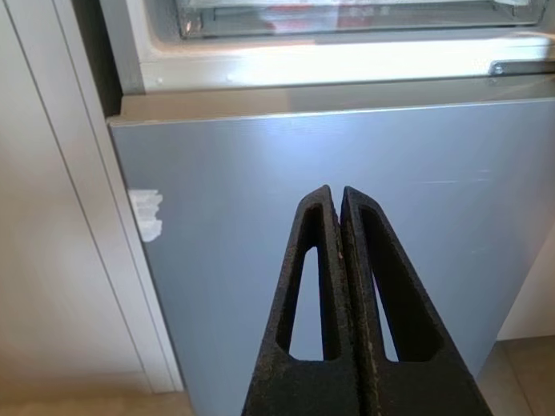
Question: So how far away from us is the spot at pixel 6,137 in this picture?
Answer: Approximately 68 cm.

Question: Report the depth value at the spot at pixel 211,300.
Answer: Approximately 83 cm.

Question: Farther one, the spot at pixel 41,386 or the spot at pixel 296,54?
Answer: The spot at pixel 41,386.

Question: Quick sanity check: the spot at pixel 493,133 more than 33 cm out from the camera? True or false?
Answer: True.

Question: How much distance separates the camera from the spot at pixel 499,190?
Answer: Approximately 73 cm.

